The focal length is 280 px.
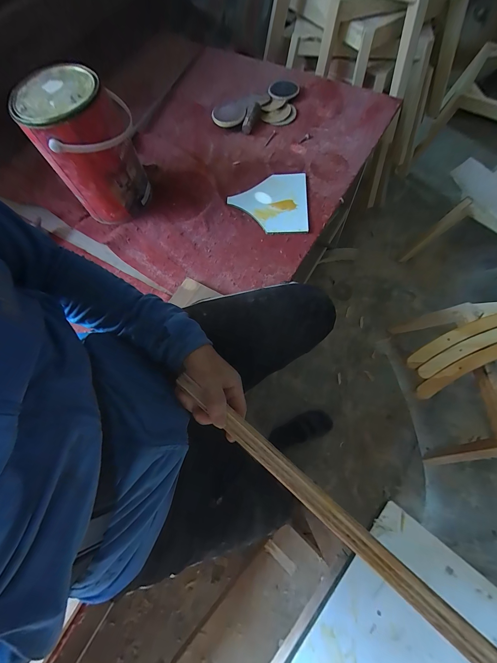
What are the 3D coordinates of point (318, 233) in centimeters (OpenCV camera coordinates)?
(16.6, -23.3, 66.1)

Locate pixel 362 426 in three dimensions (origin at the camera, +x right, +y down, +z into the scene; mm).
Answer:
(477, 397, 1167)

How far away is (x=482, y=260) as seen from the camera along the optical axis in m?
1.418

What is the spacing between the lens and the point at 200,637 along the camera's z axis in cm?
71.2

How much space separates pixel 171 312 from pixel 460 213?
1.334 m

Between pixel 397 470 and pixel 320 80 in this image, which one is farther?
pixel 397 470

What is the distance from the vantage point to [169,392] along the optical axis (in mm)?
375

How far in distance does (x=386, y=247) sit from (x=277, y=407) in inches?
40.26

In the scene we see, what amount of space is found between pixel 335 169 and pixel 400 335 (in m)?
0.823

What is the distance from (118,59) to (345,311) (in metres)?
1.232

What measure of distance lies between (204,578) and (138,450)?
1.041 metres

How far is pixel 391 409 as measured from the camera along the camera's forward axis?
1172 millimetres

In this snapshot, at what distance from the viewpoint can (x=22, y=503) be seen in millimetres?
207

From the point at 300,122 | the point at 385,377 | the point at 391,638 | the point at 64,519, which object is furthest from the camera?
the point at 385,377

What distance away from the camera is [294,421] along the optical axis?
46.36 inches

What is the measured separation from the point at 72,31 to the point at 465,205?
4.924 feet

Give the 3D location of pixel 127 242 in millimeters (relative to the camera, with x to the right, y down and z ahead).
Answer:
(-295, -218, 679)

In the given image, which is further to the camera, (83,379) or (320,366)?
(320,366)

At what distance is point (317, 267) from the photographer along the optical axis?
1406 mm

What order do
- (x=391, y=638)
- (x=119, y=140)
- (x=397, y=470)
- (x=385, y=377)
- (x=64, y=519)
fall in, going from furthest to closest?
(x=385, y=377), (x=397, y=470), (x=119, y=140), (x=391, y=638), (x=64, y=519)

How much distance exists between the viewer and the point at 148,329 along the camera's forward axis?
1.253 feet

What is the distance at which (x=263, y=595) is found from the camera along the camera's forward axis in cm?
72.6

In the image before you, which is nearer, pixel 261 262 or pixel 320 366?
pixel 261 262
